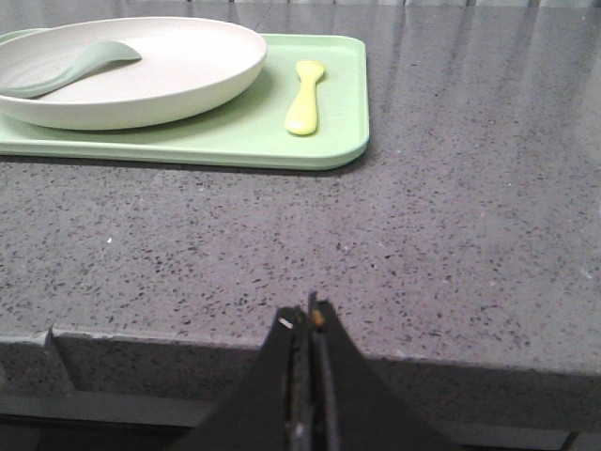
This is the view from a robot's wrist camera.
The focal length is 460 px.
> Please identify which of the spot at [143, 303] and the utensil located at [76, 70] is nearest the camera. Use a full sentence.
Of the spot at [143, 303] and the utensil located at [76, 70], the camera is closer to the spot at [143, 303].
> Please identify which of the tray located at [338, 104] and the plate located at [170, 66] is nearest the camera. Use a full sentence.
Of the tray located at [338, 104] and the plate located at [170, 66], the camera is closer to the tray.
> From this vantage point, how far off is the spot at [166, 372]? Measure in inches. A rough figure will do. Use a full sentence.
Along the camera's viewing axis, the spot at [166, 372] is 7 in out.
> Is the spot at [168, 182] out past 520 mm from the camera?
no
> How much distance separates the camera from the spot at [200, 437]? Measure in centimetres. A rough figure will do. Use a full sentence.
Along the camera's viewing axis, the spot at [200, 437] is 6 cm out.
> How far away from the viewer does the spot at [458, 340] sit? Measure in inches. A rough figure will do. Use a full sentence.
The distance between the lens and the spot at [458, 340] is 7 in.
